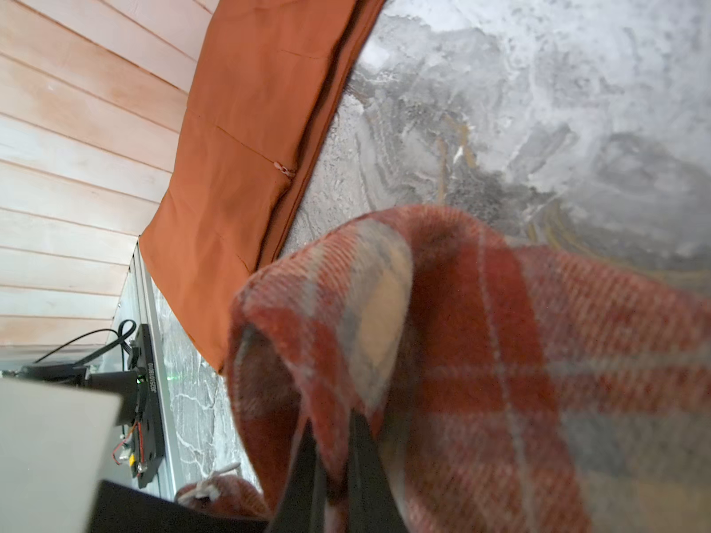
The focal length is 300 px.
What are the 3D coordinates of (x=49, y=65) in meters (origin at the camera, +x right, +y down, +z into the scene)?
(-0.393, -0.240, 0.359)

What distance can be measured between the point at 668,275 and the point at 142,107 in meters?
0.582

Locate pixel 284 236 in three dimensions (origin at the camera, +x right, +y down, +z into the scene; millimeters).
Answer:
(-54, -21, 218)

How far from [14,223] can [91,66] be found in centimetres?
26.7

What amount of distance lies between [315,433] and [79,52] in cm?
54.5

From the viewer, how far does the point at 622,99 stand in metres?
0.099

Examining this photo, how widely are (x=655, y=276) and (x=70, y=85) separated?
59.8cm

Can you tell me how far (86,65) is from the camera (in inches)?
14.81

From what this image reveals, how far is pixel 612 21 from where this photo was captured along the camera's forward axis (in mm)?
104

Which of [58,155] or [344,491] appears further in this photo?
[58,155]

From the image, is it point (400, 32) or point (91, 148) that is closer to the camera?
point (400, 32)

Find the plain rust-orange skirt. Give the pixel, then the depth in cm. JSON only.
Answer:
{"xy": [242, 138], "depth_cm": 27.1}

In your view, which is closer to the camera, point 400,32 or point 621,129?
point 621,129

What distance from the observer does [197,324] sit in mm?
277

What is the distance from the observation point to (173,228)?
0.394 metres

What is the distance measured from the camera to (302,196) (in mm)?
213

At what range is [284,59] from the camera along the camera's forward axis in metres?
0.235

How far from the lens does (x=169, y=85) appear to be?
433 millimetres
